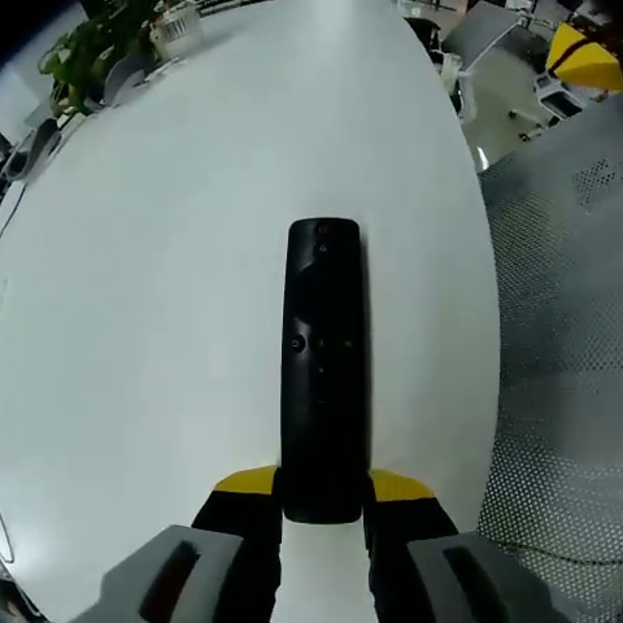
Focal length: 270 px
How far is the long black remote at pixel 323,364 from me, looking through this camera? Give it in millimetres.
114
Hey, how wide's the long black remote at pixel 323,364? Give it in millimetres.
38
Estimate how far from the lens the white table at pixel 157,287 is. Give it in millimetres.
149
